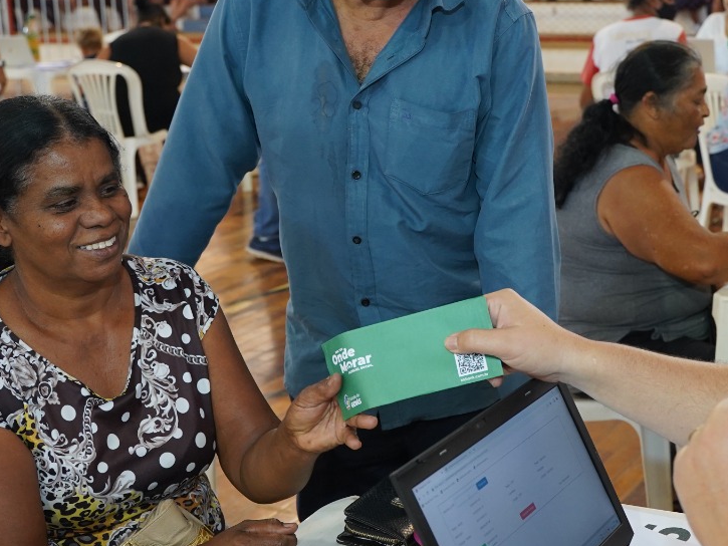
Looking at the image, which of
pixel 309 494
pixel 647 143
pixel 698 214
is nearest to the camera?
pixel 309 494

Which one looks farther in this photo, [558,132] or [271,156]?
[558,132]

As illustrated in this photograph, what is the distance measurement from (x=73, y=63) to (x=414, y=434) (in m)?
6.09

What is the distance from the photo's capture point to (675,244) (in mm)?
3130

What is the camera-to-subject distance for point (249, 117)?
2265 mm

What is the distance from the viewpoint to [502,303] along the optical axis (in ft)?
5.99

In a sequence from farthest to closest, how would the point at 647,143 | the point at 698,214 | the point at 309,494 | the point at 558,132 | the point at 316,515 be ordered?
the point at 558,132, the point at 698,214, the point at 647,143, the point at 309,494, the point at 316,515

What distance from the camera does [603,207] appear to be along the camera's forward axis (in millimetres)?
3211

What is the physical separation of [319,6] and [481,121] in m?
0.33

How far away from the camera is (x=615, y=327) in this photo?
3298mm

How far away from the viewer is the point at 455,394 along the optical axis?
2.23 meters

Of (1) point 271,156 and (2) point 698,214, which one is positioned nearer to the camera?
(1) point 271,156

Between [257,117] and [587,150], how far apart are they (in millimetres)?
1329

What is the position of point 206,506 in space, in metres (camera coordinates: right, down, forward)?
(-0.27, 0.40, 2.20)

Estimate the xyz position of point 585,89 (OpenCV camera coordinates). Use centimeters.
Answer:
(113, -93, 635)

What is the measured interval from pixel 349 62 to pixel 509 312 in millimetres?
553

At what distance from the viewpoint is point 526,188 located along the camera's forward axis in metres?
2.09

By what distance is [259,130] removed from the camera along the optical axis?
7.26ft

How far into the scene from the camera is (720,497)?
1.24 meters

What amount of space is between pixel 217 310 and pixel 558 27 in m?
10.7

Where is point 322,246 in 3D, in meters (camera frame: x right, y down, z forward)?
(-0.07, -0.05, 2.20)

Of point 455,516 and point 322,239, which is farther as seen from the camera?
point 322,239

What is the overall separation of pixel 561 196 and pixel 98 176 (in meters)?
1.54
